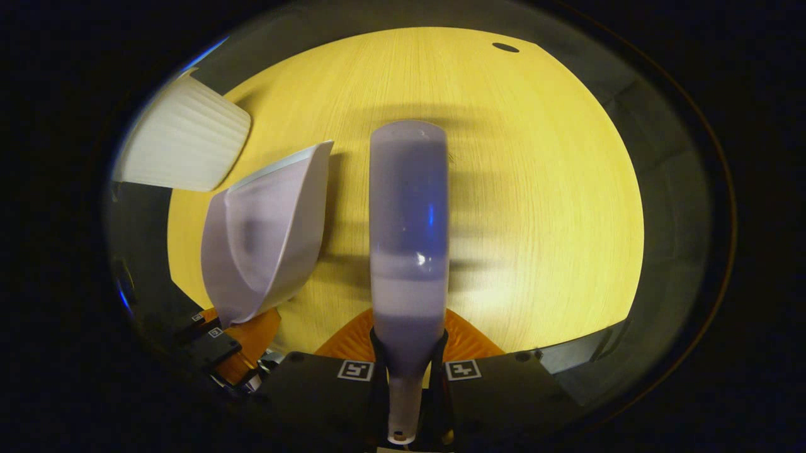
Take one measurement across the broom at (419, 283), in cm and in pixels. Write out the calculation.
True size ≈ 3.6 cm
Edges: (371, 283), (447, 283)
Size in pixels = 447 - 371 = 76 px
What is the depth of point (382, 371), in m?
0.070
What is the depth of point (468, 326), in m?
0.106
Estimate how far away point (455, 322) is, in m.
0.112
